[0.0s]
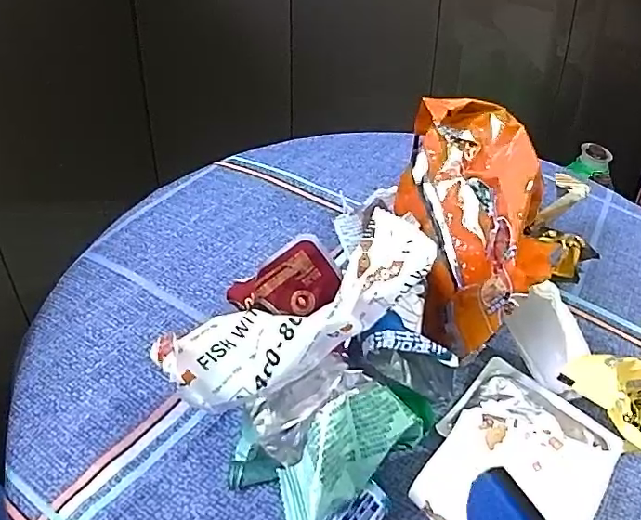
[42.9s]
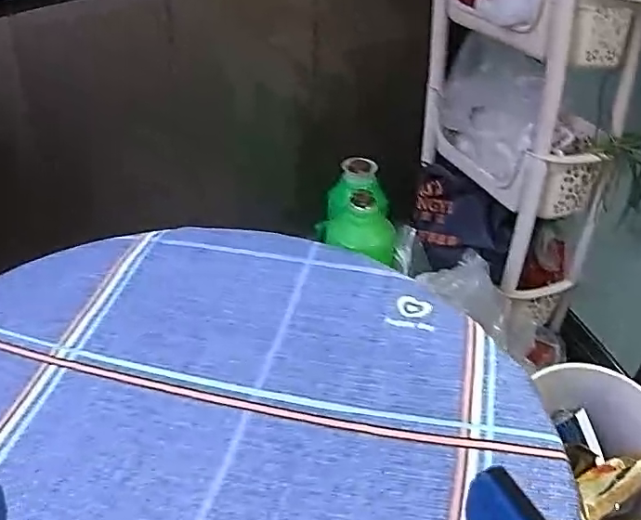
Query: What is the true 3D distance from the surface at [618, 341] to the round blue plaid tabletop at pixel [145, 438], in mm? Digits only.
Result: 1073
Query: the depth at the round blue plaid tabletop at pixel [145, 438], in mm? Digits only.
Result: 364
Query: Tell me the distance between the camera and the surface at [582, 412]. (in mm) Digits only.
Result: 554
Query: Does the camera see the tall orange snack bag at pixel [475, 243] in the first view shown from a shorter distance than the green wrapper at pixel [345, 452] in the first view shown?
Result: no
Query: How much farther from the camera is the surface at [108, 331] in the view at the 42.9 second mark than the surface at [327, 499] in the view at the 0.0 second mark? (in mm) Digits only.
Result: 220
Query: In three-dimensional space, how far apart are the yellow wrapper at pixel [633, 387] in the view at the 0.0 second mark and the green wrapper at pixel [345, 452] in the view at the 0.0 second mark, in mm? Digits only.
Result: 187
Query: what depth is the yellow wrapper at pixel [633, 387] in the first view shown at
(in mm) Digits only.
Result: 301
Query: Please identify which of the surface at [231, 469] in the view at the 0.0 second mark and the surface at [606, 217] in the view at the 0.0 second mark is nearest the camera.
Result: surface at [231, 469] in the view at the 0.0 second mark
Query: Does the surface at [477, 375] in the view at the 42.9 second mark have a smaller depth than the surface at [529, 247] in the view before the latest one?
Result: no
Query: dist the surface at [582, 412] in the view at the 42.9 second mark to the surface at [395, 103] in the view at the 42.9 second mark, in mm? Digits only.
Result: 956
